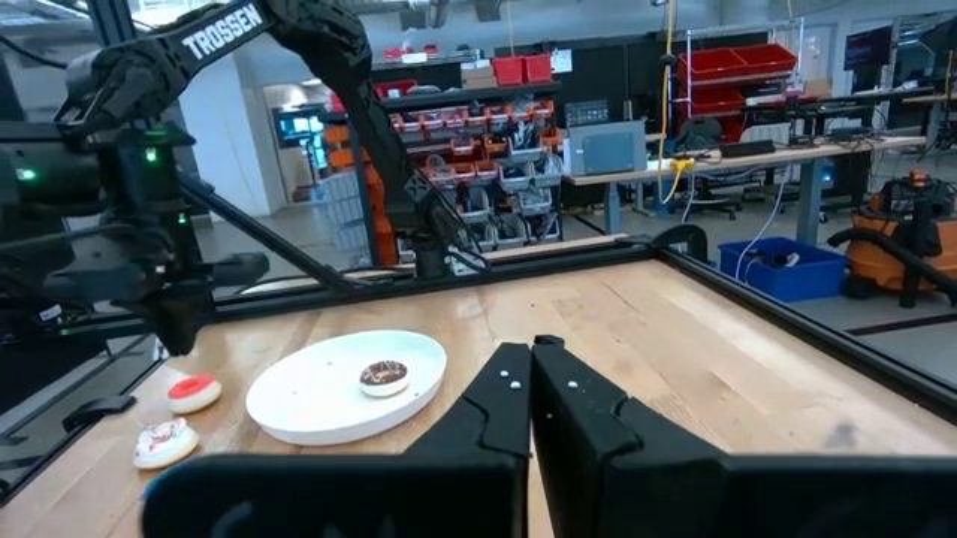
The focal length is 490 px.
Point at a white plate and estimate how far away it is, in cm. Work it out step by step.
Pixel: (310, 405)
Opposite edges: (249, 413), (445, 364)
Size in the image = √((445 − 249)² + (413 − 364)²) = 202 px
Real size ≈ 18.1 cm
Distance from the camera = focal length × real size ÷ size in the image = 490 × 18.1 ÷ 202 = 43.9 cm
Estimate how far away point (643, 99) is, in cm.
353.9
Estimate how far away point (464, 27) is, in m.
3.756
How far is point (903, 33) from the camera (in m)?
3.574
